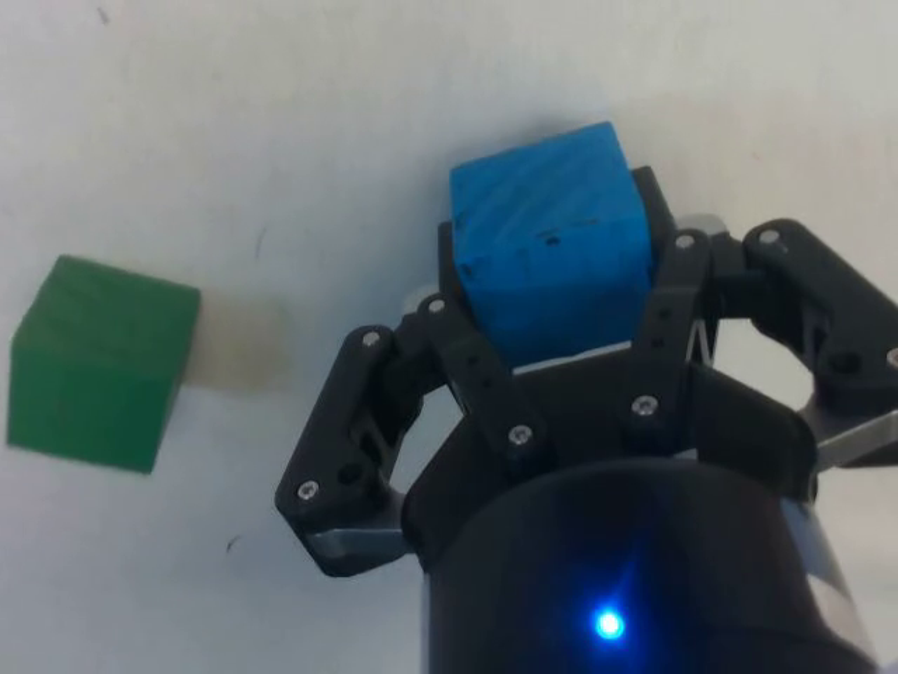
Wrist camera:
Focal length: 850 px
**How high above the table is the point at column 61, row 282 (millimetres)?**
Measured up from the table, the point at column 61, row 282 is at 16 millimeters.

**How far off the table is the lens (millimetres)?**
The camera is 258 millimeters above the table.

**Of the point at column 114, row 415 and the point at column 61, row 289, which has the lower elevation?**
The one that's lower is the point at column 61, row 289.

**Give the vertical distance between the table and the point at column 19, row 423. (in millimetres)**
Measured up from the table, the point at column 19, row 423 is at 50 millimeters.

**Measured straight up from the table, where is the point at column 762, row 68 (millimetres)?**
Relative to the table, the height of the point at column 762, row 68 is 0 millimeters.

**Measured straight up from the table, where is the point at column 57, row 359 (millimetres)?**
The point at column 57, row 359 is 50 millimeters above the table.

